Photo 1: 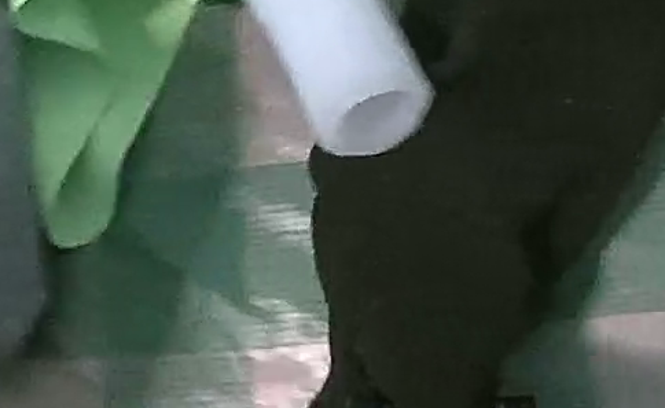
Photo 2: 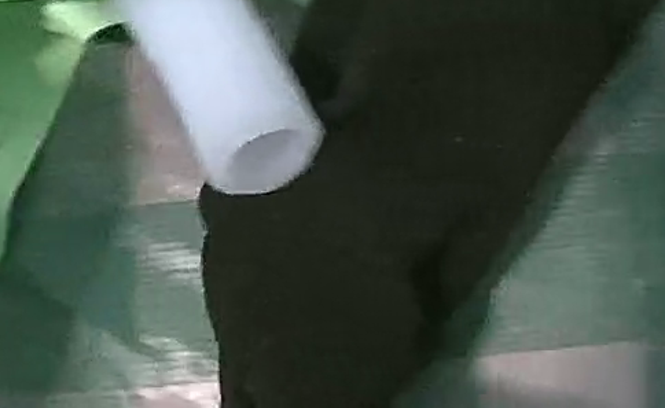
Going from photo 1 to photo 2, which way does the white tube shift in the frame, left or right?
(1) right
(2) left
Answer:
2
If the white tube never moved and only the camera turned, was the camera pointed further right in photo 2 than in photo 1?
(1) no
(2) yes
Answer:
2
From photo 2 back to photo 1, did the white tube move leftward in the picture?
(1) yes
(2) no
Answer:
2
